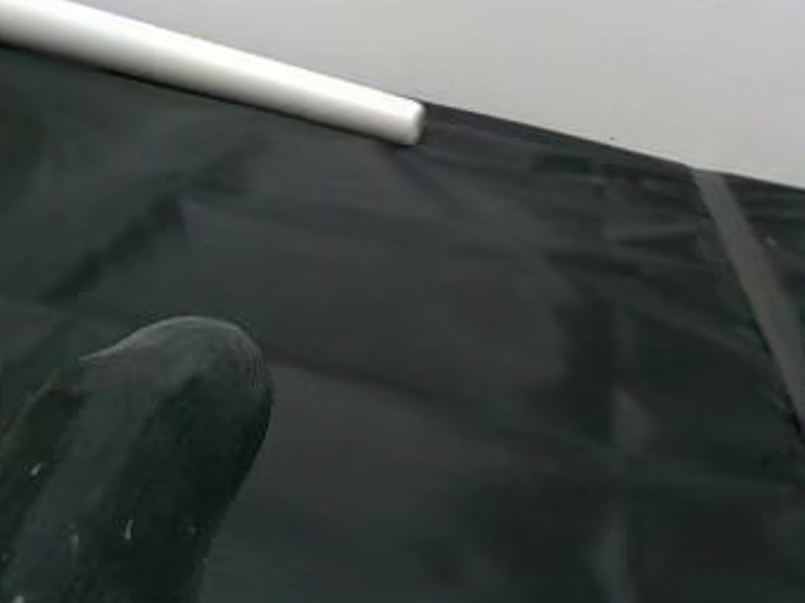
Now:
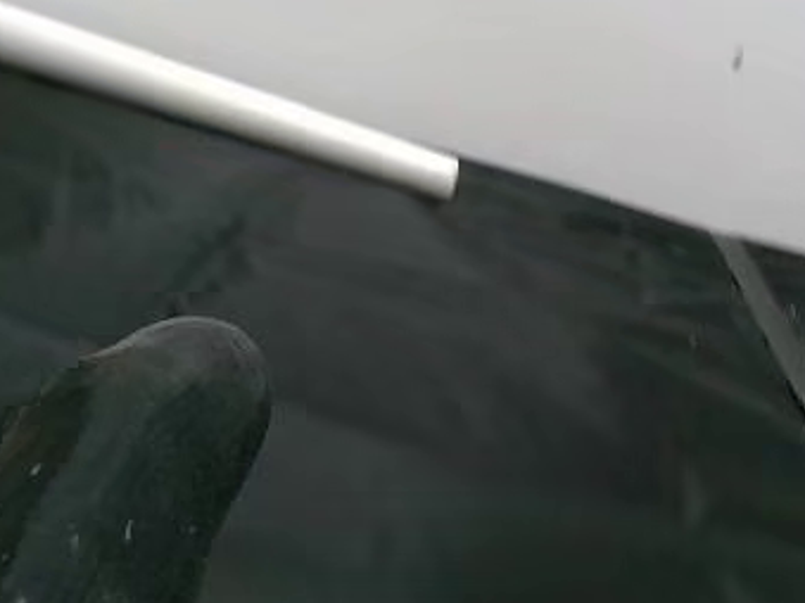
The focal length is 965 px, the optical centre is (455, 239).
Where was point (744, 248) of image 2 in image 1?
[722, 181]
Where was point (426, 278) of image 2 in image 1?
[372, 220]
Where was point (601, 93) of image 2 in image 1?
[570, 30]
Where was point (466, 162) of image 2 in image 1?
[431, 106]
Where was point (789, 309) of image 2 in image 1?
[764, 241]
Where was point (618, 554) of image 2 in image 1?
[534, 482]
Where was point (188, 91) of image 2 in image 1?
[144, 47]
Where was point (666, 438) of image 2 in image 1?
[607, 368]
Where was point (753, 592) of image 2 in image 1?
[677, 517]
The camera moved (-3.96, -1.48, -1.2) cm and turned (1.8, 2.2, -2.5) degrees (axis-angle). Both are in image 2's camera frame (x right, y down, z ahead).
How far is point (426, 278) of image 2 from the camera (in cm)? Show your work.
Same point in image 1: (372, 220)
Lens distortion: small
Without the rotation = (372, 220) rotated by (-1.8, -2.2, 2.5) degrees = (335, 246)
Parallax in x = 335 − 426 = -91 px
Pixels from centre = 335 − 455 = -120 px
Depth = (focal length × move right − pixels from centre × move ahead) ÷ parallax = (965 × (-3.96) − (-120) × (-1.2)) ÷ (-91) = (-3821.4 − 144) ÷ (-91) = -3965.4 ÷ (-91) = 43.6 cm
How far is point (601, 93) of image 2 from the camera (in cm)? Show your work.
Same point in image 1: (570, 30)
Lens distortion: small
Without the rotation = (570, 30) rotated by (-1.8, -2.2, 2.5) degrees = (540, 67)
Parallax in x = 540 − 601 = -61 px
Pixels from centre = 540 − 455 = 85 px
Depth = (focal length × move right − pixels from centre × move ahead) ÷ parallax = (965 × (-3.96) − 85 × (-1.2)) ÷ (-61) = (-3821.4 − (-102)) ÷ (-61) = -3719.4 ÷ (-61) = 61.0 cm
